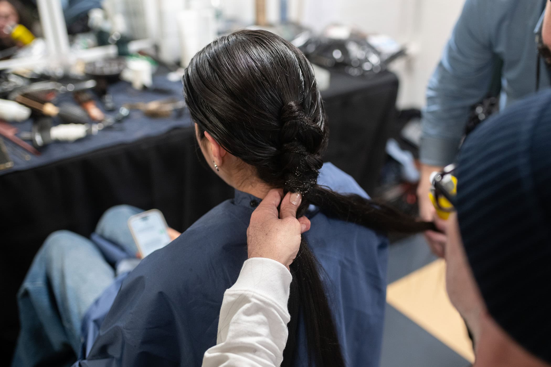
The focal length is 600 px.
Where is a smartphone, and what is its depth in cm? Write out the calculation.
Location: (149, 231)
Edge pixels: (145, 211), (153, 251)
Span in the image = √((153 − 145)² + (251 − 211)²) = 41 px
True span ≈ 9.7 cm
Distance from the camera = focal length × true span ÷ span in the image = 600 × 9.7 ÷ 41 = 142.0 cm
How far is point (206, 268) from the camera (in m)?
1.111
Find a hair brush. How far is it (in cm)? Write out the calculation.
Location: (56, 110)
Edge pixels: (15, 99), (88, 119)
Span in the image = √((88 − 15)² + (119 − 99)²) = 76 px
True span ≈ 22.5 cm
Distance from the camera = focal length × true span ÷ span in the image = 600 × 22.5 ÷ 76 = 177.6 cm
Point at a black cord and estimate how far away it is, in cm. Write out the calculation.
Location: (538, 71)
Edge pixels: (536, 91), (550, 0)
Span in the image = √((550 − 536)² + (91 − 0)²) = 92 px
True span ≈ 21.3 cm
Distance from the camera = focal length × true span ÷ span in the image = 600 × 21.3 ÷ 92 = 138.9 cm
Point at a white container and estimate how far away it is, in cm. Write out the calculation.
Location: (195, 31)
Edge pixels: (182, 66), (205, 7)
Span in the image = √((205 − 182)² + (66 − 7)²) = 63 px
True span ≈ 22.6 cm
Distance from the camera = focal length × true span ÷ span in the image = 600 × 22.6 ÷ 63 = 215.2 cm
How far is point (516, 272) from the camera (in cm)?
80.5
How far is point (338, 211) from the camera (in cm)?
120.0
